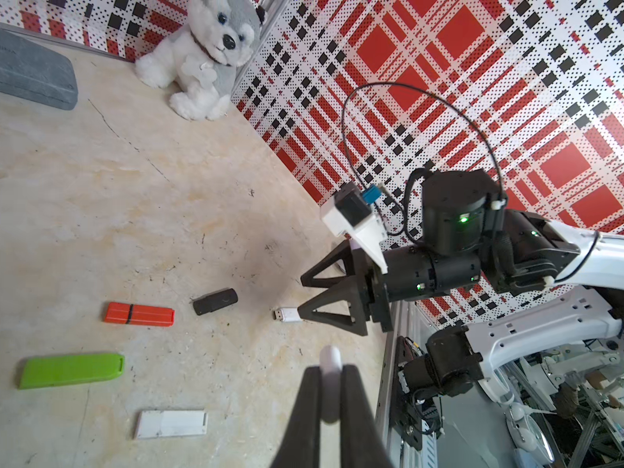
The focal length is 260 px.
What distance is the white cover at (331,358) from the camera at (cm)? 10.0 cm
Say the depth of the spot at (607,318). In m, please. 0.346 m
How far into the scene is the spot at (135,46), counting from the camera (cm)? 53.2 cm
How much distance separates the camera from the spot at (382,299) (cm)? 26.8 cm
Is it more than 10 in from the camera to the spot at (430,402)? Yes
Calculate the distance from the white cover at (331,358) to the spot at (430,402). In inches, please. 20.3 in
